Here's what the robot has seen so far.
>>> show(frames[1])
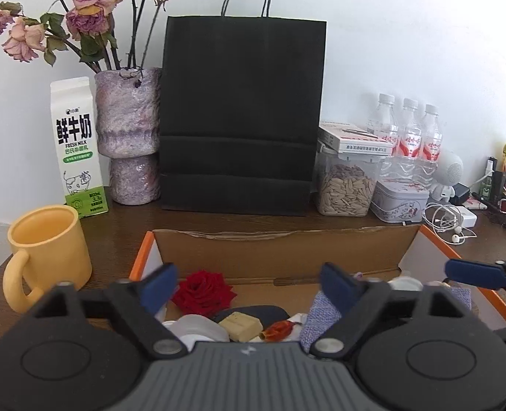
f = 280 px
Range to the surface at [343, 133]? approximately 0.417 m
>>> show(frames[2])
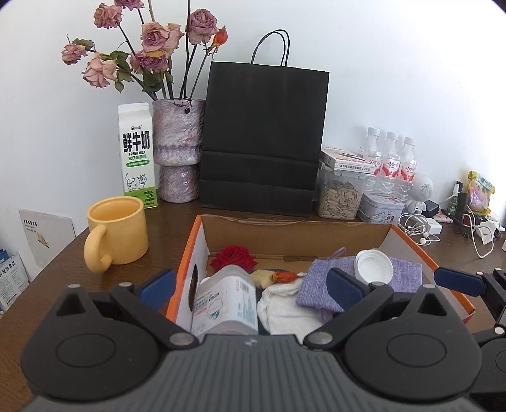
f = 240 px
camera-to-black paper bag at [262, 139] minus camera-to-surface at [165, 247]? approximately 0.103 m
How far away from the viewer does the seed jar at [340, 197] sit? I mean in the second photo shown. approximately 0.506 m
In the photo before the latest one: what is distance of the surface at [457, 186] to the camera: approximately 0.560 m
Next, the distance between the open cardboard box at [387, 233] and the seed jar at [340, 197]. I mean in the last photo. approximately 0.163 m
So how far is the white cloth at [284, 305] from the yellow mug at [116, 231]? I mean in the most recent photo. approximately 0.241 m
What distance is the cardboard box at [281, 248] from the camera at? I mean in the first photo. approximately 0.289 m
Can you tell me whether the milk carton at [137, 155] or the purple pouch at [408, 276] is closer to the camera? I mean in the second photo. the purple pouch
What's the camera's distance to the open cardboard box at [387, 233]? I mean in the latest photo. approximately 0.365 m
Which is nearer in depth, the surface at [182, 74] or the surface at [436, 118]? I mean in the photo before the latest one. the surface at [182, 74]
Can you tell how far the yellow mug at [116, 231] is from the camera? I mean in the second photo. approximately 0.290 m
